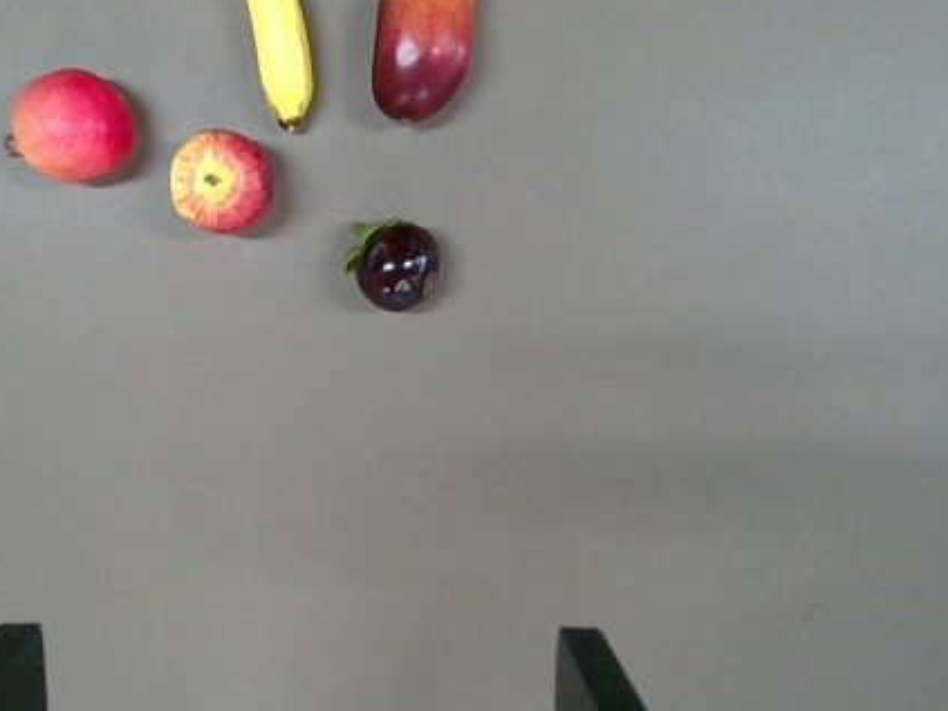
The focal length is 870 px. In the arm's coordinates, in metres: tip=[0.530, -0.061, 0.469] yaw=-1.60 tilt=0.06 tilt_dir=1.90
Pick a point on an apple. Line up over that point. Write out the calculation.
Apple: pixel (225, 178)
Spot straight below the gripper: (379, 356)
Error right in the picture ≈ -0.098 m
Error up in the picture ≈ 0.126 m
Picture right, in the arm's axes = (cos(yaw), sin(yaw)) = (cos(-1.60), sin(-1.60)) = (-0.029, -1.000)
Picture up, in the arm's axes = (-sin(yaw), cos(yaw)) = (1.000, -0.029)
Move = error right × picture right + error up × picture up = -0.098 × (-0.029, -1.000) + 0.126 × (1.000, -0.029) = (0.129, 0.094) m
Goal = tip + move = (0.530, -0.061) + (0.129, 0.094) = (0.659, 0.033) m
Distance to move = √(0.129² + 0.094²) = 0.160 m
Lined up already (within 0.02 m)? 0.160 ≥ 0.02, so no
